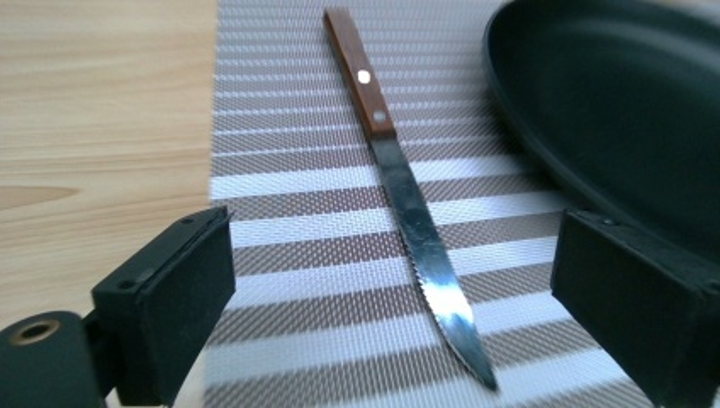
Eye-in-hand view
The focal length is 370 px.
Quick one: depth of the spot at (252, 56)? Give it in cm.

20.0

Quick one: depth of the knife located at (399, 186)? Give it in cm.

15.7

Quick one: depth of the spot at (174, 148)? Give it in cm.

15.9

